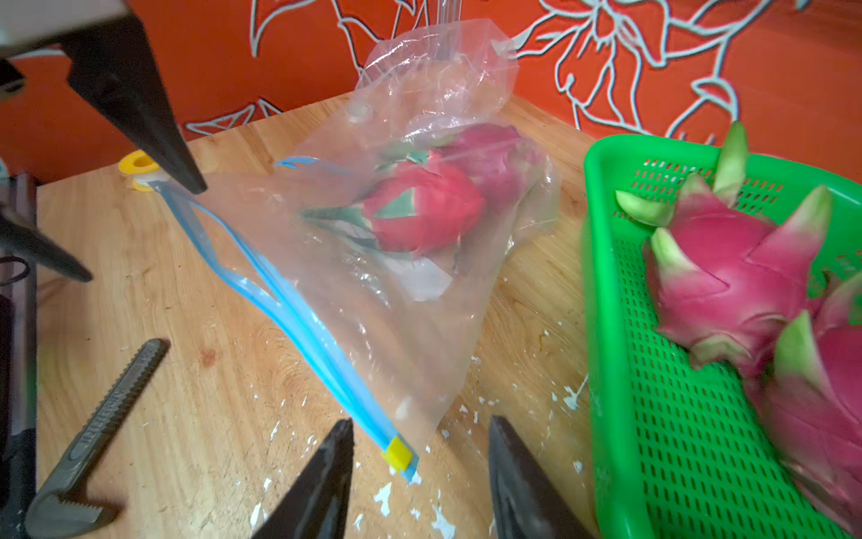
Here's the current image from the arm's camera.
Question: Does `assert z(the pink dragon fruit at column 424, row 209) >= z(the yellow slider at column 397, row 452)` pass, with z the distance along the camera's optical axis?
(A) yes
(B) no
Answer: A

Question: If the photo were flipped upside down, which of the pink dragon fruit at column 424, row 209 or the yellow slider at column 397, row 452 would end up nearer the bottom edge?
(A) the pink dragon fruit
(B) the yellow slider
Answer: A

